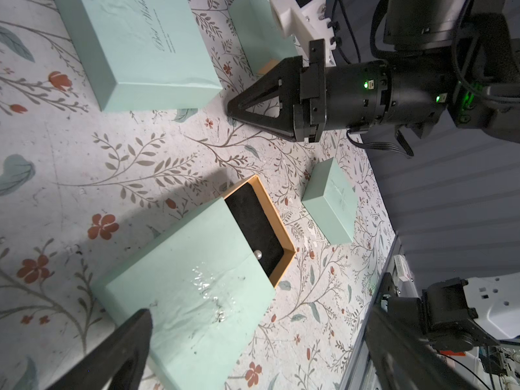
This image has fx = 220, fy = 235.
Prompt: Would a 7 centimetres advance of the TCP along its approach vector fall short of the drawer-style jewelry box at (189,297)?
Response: No.

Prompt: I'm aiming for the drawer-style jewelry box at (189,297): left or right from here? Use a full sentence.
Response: To bring the tool in line with the drawer-style jewelry box at (189,297), nudge it left.

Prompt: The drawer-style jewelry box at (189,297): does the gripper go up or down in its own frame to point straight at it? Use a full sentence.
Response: For pointing at the drawer-style jewelry box at (189,297), the required vertical shift in the end effector's frame is down.

